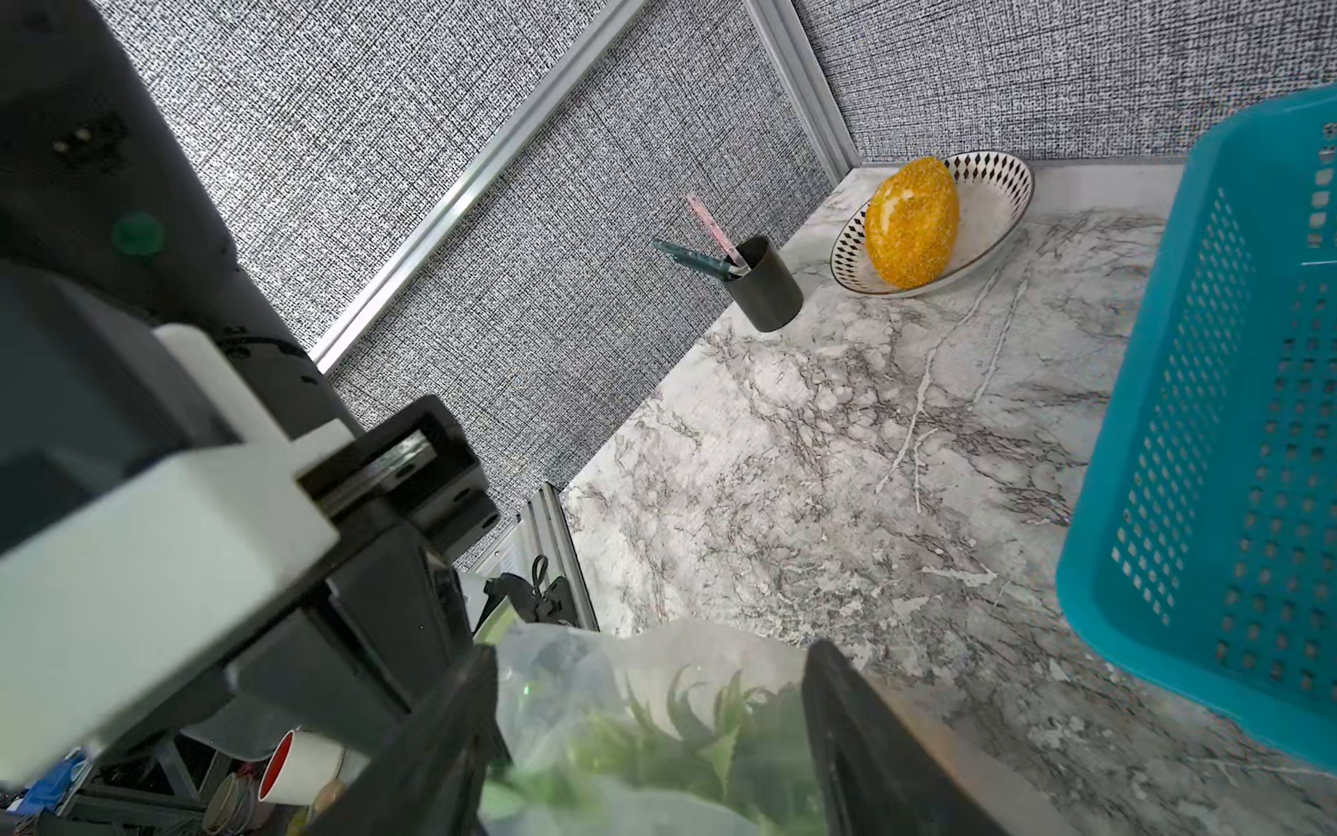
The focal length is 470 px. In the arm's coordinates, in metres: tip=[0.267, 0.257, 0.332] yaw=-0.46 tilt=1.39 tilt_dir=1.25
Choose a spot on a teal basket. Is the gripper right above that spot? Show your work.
Teal basket: pixel (1200, 552)
Going straight down, the gripper lands: below the image
Offset right in the image ~ 0.169 m
Offset up in the image ~ 0.119 m
Image right, in the arm's axes = (cos(yaw), sin(yaw)) = (cos(-0.46), sin(-0.46)) = (0.896, -0.444)
Image up, in the arm's axes = (-sin(yaw), cos(yaw)) = (0.444, 0.896)
Move = offset right * image right + offset up * image up = 0.169 * (0.896, -0.444) + 0.119 * (0.444, 0.896) = (0.204, 0.032) m
Target = tip + move = (0.267, 0.257) + (0.204, 0.032) = (0.471, 0.289) m
Length of the move = sqrt(0.204**2 + 0.032**2) = 0.206 m
Lined up (within 0.02 m)? 0.206 >= 0.02, so no
